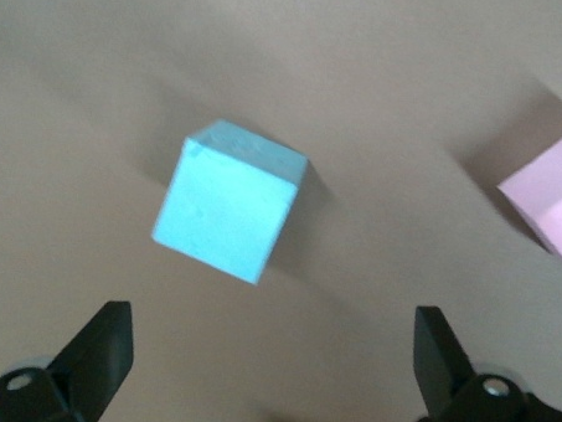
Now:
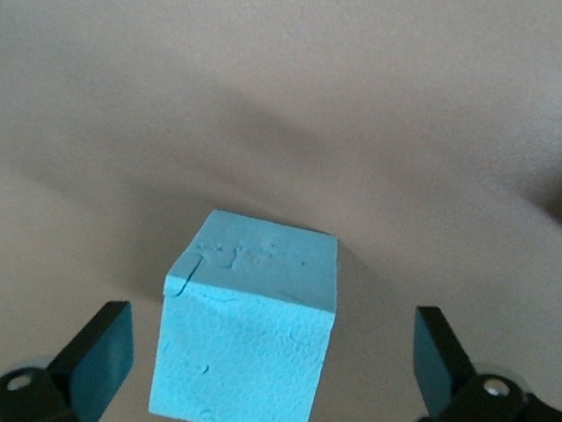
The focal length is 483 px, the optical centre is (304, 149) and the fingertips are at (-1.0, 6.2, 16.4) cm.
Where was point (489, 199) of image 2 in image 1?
[420, 148]
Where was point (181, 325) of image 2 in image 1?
[189, 176]
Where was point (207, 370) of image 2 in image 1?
[201, 214]
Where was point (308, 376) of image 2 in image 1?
[268, 229]
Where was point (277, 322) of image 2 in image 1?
[256, 185]
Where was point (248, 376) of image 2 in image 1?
[228, 223]
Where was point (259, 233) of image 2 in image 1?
[252, 139]
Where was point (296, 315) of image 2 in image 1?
[270, 183]
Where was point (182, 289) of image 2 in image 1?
[194, 149]
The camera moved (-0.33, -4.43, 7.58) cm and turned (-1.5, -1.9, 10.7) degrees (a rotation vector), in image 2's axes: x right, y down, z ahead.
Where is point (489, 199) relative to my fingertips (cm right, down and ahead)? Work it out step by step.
In image 1: (420, 148)
Lens distortion: small
Corrected for the turn = (420, 148) rotated by (1.5, 1.9, -10.7) degrees = (434, 112)
Shift in y = 112 - 199 = -87 px
Pixels from centre = 112 - 149 = -37 px
Depth = (focal length × move down - pixels from centre × move ahead) / shift = (483 × (-4.43) - (-37) × 7.58) / (-87) = (-2139.69 - (-280.46)) / (-87) = -1859.23 / (-87) = 21.4 cm
Right of the camera = (x - centre x) × depth / focal length = (489 - 304) × 21.4 / 483 = 8.2 cm
Down from the camera = (y - centre y) × depth / focal length = (199 - 149) × 21.4 / 483 = 2.2 cm
Offset = (right, down, depth) - fingertips = (8.2, 2.2, 21.4) - (-1.0, 6.2, 16.4) = (9.2, -4.0, 5.0) cm
Would closing now pinch that exact spot? no
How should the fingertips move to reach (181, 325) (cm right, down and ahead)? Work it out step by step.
In image 1: (189, 176)
Lens distortion: small
Corrected for the turn = (189, 176) rotated by (1.5, 1.9, -10.7) degrees = (212, 182)
Shift in y = 182 - 325 = -143 px
Pixels from centre = 182 - 149 = 33 px
Depth = (focal length × move down - pixels from centre × move ahead) / shift = (483 × (-4.43) - 33 × 7.58) / (-143) = (-2139.69 - 250.14) / (-143) = -2389.83 / (-143) = 16.7 cm
Right of the camera = (x - centre x) × depth / focal length = (181 - 304) × 16.7 / 483 = -4.3 cm
Down from the camera = (y - centre y) × depth / focal length = (325 - 149) × 16.7 / 483 = 6.1 cm
Offset = (right, down, depth) - fingertips = (-4.3, 6.1, 16.7) - (-1.0, 6.2, 16.4) = (-3.3, -0.1, 0.3) cm
Would closing now pinch that exact spot? maybe
